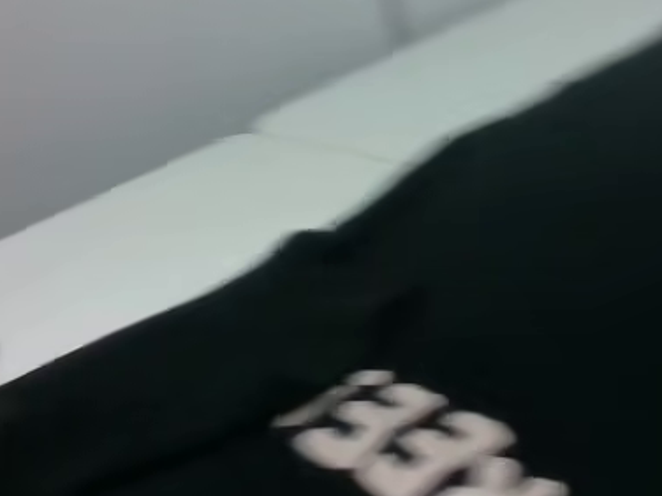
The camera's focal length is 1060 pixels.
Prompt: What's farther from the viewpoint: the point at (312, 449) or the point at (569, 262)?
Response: The farther one is the point at (569, 262).

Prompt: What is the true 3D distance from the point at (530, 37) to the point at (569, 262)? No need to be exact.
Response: It's about 16 in.

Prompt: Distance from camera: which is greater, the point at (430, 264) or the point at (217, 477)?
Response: The point at (430, 264) is the more distant one.

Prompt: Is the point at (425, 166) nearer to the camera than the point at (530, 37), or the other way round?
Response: Looks like the point at (425, 166).

